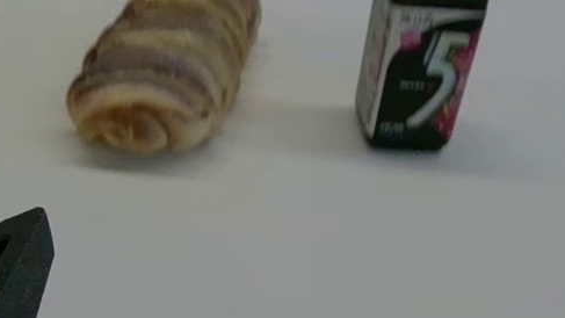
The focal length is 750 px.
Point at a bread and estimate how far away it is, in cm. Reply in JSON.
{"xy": [153, 89], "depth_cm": 31.4}
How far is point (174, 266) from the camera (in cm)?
29.0
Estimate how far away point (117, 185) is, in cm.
32.7
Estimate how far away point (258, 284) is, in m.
0.29
